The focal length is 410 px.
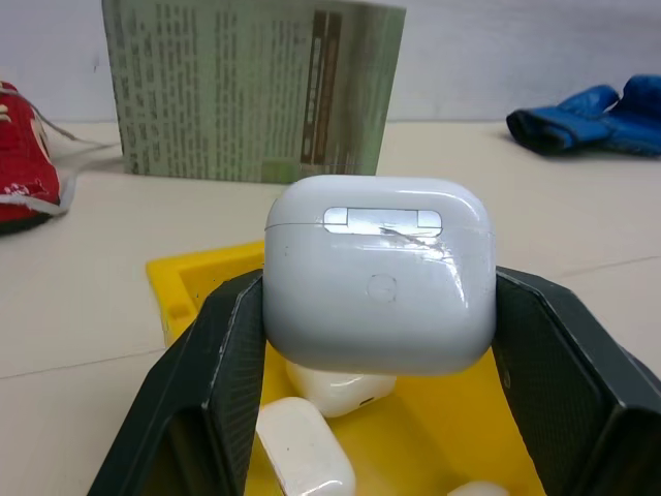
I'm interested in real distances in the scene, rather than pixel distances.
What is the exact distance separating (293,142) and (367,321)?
0.345m

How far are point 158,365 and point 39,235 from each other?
0.298 meters

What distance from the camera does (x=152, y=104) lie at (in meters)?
0.376

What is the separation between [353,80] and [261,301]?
337 mm

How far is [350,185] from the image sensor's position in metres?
0.094

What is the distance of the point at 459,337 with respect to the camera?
83 millimetres

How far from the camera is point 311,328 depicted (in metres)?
0.085

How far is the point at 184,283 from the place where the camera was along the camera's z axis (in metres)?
0.162

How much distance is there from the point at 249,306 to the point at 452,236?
4.6 cm

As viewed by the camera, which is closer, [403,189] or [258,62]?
[403,189]

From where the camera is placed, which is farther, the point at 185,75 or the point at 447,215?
the point at 185,75

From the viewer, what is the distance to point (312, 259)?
0.286 ft

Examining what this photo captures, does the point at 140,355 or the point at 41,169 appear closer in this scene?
the point at 140,355

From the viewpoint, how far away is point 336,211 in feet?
0.297

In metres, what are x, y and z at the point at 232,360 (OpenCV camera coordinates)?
(-0.016, 0.019, 0.069)

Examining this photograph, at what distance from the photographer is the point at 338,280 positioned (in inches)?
3.37

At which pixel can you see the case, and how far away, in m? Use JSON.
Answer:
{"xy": [377, 285], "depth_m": 0.085}

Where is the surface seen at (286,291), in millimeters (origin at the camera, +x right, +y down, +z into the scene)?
(-8, 9, 87)
